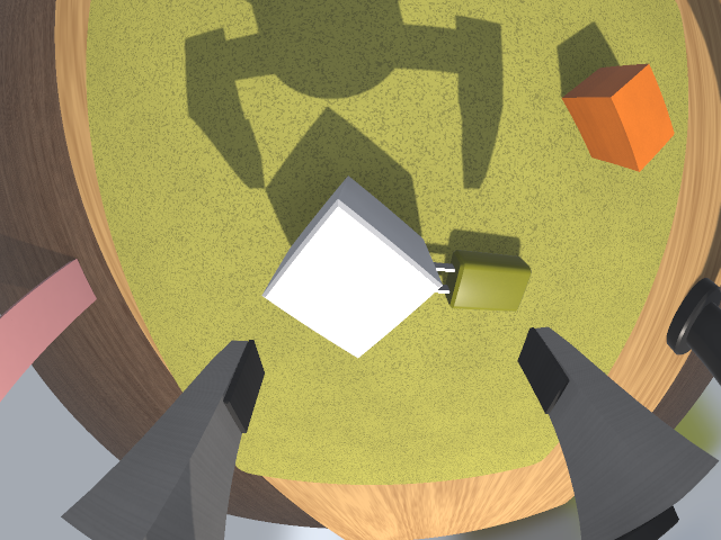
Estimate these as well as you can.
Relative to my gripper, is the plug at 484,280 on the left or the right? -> right
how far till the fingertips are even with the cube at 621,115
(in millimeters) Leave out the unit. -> 28
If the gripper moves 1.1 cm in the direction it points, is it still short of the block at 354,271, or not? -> yes
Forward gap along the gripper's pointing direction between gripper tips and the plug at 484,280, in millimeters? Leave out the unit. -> 50
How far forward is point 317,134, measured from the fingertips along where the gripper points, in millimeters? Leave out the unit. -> 71
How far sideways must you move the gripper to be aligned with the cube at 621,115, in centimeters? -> 10 right
